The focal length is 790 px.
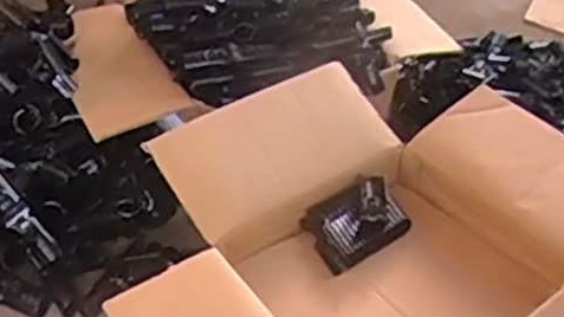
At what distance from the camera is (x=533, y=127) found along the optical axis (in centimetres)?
95.7

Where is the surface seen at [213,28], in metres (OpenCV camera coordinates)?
(-0.093, -0.175, 1.069)

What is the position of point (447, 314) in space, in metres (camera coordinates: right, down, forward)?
(0.179, 0.169, 0.865)

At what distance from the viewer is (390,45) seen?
3.792 ft

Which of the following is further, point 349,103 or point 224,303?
point 349,103

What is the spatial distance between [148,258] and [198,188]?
5.08 inches

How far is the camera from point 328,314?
2.779 feet

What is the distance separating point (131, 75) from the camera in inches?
42.96

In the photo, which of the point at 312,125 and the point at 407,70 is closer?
the point at 312,125

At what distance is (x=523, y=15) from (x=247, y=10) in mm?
735

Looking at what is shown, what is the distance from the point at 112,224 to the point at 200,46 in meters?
0.262

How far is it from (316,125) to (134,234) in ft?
0.868

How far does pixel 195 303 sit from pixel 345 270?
203mm

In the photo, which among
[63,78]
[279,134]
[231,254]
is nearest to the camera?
[231,254]

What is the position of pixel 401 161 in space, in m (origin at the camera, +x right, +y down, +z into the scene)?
(0.149, 0.004, 0.997)

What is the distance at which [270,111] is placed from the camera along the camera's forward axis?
0.955m

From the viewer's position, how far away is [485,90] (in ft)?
3.417

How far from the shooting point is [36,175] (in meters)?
0.968

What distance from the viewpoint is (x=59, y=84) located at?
1051 millimetres

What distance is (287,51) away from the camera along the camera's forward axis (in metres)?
1.076

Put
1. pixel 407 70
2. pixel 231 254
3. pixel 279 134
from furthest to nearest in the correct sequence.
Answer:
pixel 407 70, pixel 279 134, pixel 231 254

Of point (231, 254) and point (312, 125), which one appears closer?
point (231, 254)

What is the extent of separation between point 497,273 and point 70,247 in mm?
497
